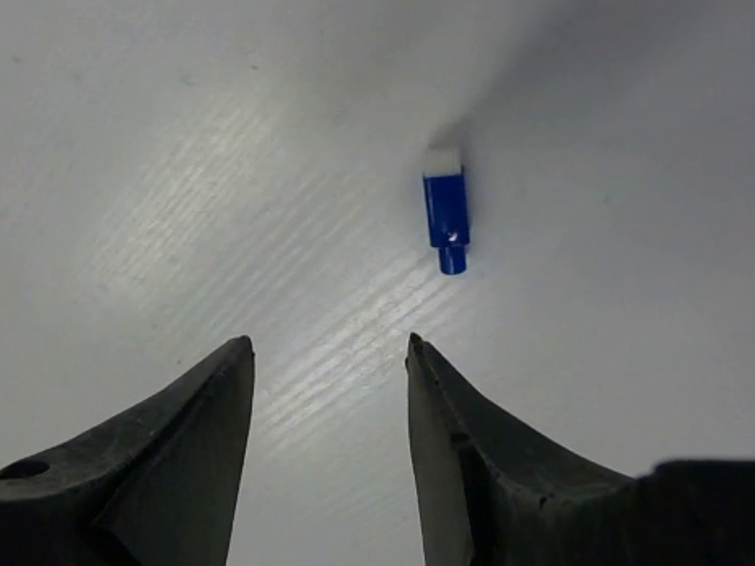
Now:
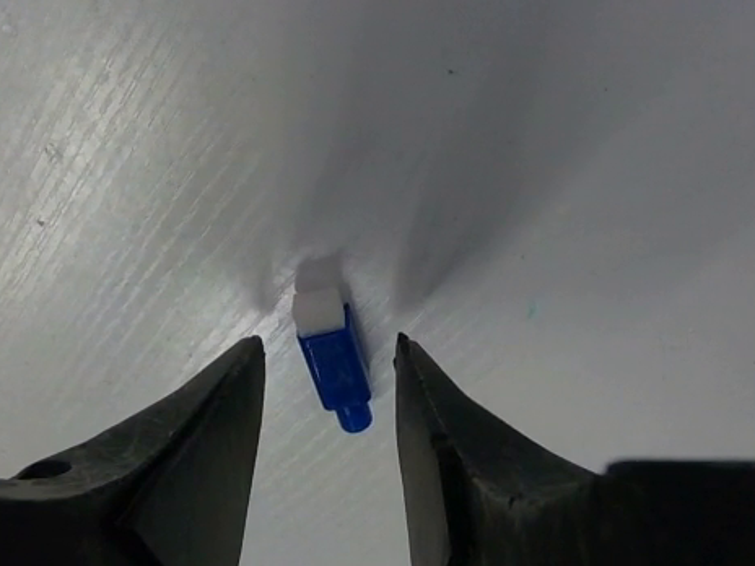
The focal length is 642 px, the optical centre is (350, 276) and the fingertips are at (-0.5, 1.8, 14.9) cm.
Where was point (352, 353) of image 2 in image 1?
[462, 200]
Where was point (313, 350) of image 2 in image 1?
[431, 189]
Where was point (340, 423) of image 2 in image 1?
[440, 264]
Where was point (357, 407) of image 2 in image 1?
[456, 248]
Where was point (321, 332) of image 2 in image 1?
[440, 175]
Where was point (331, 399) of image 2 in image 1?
[438, 237]
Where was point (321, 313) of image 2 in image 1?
[441, 161]
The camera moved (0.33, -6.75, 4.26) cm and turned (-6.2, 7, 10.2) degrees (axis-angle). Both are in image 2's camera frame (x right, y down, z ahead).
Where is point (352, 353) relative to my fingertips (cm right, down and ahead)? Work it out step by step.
In image 1: (462, 200)
Lens distortion: small
Without the rotation = (462, 200) rotated by (6.2, -7, -10.2) degrees = (363, 118)
Shift in y = 118 - 353 = -235 px
Pixels from centre = 118 - 276 = -158 px
Depth = (focal length × move down - pixels from centre × move ahead) / shift = (642 × (-6.75) - (-158) × 4.26) / (-235) = (-4333.5 - (-673.08)) / (-235) = -3660.42 / (-235) = 15.6 cm
Right of the camera = (x - centre x) × depth / focal length = (352 - 350) × 15.6 / 642 = 0.0 cm
Down from the camera = (y - centre y) × depth / focal length = (353 - 276) × 15.6 / 642 = 1.9 cm
From the fingertips = (right, down, depth) - fingertips = (0.0, 1.9, 15.6) - (-0.5, 1.8, 14.9) = (0.5, 0.1, 0.7) cm
Would closing now pinch that exact spot? yes
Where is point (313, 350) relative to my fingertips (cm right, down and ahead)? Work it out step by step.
In image 1: (431, 189)
Lens distortion: small
Without the rotation = (431, 189) rotated by (6.2, -7, -10.2) degrees = (330, 112)
Shift in y = 112 - 350 = -238 px
Pixels from centre = 112 - 276 = -164 px
Depth = (focal length × move down - pixels from centre × move ahead) / shift = (642 × (-6.75) - (-164) × 4.26) / (-238) = (-4333.5 - (-698.64)) / (-238) = -3634.86 / (-238) = 15.3 cm
Right of the camera = (x - centre x) × depth / focal length = (313 - 350) × 15.3 / 642 = -0.9 cm
Down from the camera = (y - centre y) × depth / focal length = (350 - 276) × 15.3 / 642 = 1.8 cm
From the fingertips = (right, down, depth) - fingertips = (-0.9, 1.8, 15.3) - (-0.5, 1.8, 14.9) = (-0.4, 0.0, 0.4) cm
Would closing now pinch that exact spot? yes
